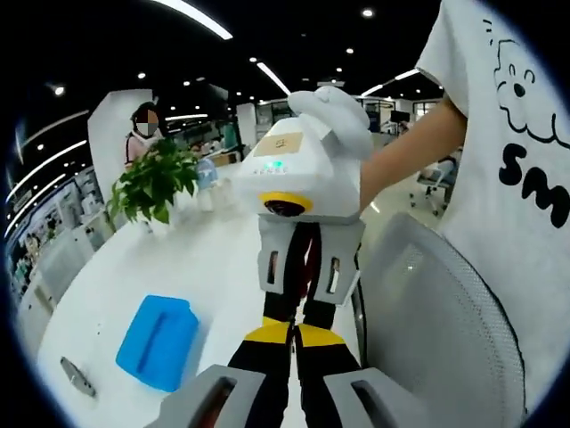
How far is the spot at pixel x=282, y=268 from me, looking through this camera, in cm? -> 14.5 cm from the camera.
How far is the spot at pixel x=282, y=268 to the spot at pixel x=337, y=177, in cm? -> My estimate is 8.7 cm.
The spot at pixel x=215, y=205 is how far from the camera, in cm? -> The depth is 59.4 cm.
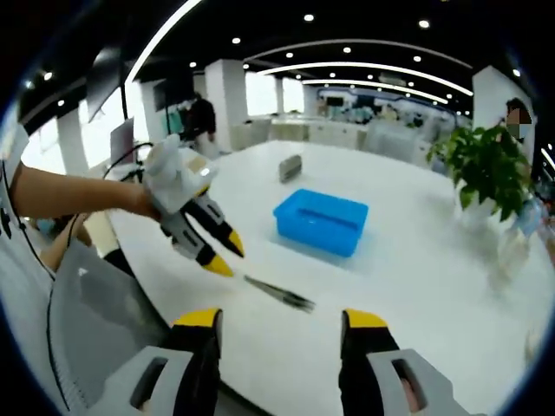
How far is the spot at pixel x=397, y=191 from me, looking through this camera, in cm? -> 52.6 cm from the camera.
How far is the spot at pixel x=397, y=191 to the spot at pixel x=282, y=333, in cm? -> My estimate is 56.4 cm.
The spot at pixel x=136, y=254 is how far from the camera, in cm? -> The depth is 33.4 cm.
